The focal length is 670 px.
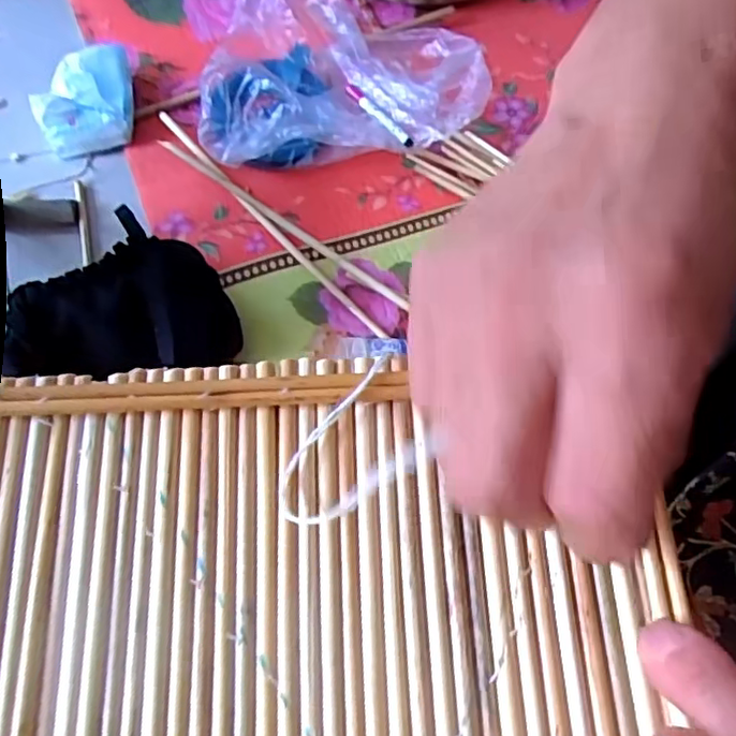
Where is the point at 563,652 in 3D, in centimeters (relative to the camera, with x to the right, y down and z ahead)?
(5.6, 8.1, 18.9)

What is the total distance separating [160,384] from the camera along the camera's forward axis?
0.205m

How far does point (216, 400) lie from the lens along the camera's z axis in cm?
20.5

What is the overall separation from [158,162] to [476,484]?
74.6 centimetres

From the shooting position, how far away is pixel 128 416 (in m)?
0.205

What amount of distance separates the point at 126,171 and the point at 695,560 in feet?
2.491

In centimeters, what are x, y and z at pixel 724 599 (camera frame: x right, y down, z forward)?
(11.9, 7.7, 22.3)

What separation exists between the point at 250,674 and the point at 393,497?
6.4cm

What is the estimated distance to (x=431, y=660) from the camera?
0.187 meters

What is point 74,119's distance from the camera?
30.23 inches

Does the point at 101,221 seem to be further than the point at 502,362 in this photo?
Yes

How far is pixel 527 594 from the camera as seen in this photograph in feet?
0.639

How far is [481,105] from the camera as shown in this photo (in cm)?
76.4

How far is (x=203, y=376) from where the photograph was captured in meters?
0.210

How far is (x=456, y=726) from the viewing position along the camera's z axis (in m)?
0.181

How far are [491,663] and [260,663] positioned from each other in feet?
0.212

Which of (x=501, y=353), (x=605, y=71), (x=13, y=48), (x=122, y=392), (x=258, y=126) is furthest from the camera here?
(x=13, y=48)

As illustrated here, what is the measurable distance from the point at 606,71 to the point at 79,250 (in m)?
0.708

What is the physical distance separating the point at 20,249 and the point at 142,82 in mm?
263

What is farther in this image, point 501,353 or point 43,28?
point 43,28

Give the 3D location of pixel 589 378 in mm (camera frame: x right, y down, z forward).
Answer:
(46, 2, 138)

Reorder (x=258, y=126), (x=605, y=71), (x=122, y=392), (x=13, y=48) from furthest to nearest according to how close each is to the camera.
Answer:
1. (x=13, y=48)
2. (x=258, y=126)
3. (x=122, y=392)
4. (x=605, y=71)

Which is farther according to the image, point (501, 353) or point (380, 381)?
point (380, 381)
